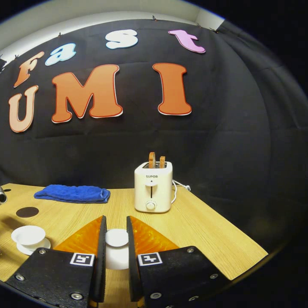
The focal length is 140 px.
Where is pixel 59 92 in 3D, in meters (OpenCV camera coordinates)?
(-0.469, -0.387, 0.527)

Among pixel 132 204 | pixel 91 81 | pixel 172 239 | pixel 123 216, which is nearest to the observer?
pixel 172 239

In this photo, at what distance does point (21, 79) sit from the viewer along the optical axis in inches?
19.18

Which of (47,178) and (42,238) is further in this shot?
(47,178)

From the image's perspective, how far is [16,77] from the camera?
47.4cm

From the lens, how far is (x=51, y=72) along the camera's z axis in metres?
0.509

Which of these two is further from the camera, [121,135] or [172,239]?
[121,135]

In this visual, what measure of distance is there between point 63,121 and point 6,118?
0.563 metres

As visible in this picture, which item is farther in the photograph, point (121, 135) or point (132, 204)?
point (121, 135)

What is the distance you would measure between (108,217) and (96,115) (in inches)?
19.33

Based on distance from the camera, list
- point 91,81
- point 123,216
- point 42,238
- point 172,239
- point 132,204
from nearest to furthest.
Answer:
point 42,238 < point 172,239 < point 123,216 < point 132,204 < point 91,81

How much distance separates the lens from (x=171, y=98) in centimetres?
55.9

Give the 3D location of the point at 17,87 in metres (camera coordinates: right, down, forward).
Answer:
(-0.897, -0.574, 0.491)

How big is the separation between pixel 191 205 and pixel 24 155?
920 millimetres

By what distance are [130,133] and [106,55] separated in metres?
0.521

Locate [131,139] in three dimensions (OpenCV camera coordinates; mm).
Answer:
(-97, -72, 597)

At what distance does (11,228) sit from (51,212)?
182mm

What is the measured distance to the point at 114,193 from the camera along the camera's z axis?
607mm

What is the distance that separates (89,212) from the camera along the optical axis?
1.311ft

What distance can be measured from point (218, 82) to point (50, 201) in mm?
1013

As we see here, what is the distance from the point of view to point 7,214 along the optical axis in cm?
23.3

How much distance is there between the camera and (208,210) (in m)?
0.395

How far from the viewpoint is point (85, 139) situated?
1.902 ft
